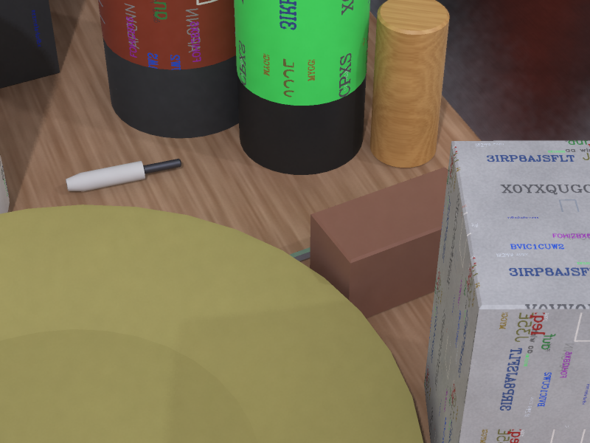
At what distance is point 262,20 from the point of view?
0.505 m

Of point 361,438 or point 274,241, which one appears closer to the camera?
point 361,438

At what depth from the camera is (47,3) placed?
58.7 centimetres

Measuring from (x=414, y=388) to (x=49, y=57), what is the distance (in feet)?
0.888

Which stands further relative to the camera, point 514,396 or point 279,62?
point 279,62

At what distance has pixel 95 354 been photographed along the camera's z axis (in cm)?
46.6

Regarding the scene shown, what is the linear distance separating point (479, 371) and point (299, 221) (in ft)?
0.655

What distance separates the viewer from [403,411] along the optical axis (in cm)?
42.3

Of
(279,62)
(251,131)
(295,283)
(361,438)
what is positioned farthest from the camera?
(251,131)

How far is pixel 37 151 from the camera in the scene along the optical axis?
0.567 m

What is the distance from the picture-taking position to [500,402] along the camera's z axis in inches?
13.82

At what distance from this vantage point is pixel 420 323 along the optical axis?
484 mm

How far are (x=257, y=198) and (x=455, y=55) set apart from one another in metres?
1.223

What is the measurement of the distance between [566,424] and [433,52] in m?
0.209

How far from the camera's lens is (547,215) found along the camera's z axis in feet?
1.156

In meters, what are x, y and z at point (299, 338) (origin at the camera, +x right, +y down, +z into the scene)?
(0.002, 0.045, 0.458)

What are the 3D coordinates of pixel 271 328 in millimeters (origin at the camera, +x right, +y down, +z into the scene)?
(-9, 42, 465)

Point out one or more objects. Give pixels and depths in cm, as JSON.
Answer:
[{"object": "cylinder", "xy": [408, 81], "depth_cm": 52.4}]
